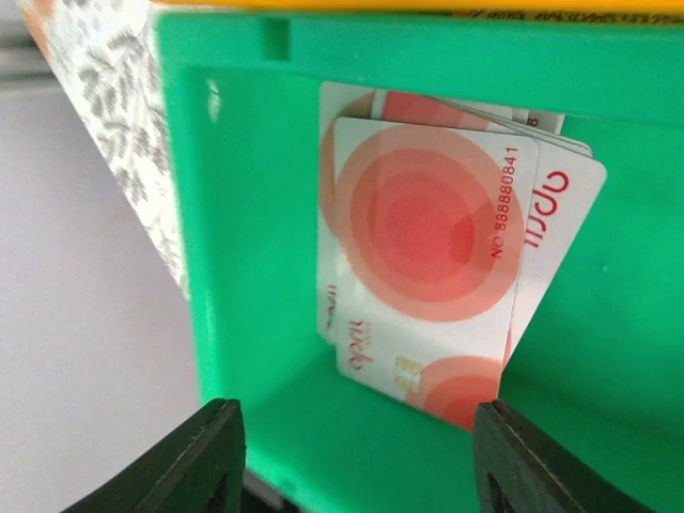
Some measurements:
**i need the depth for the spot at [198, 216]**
4.4 inches

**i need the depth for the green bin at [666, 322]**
5.0 inches

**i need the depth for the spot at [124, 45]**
9.0 inches

